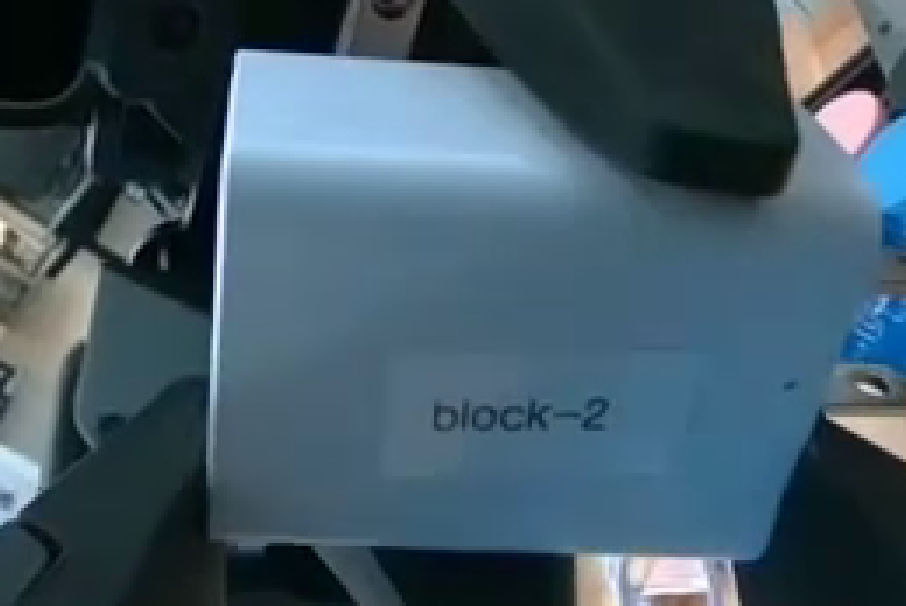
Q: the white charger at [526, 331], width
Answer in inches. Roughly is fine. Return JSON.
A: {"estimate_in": 2}
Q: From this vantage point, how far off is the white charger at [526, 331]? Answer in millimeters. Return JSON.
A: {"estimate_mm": 80}
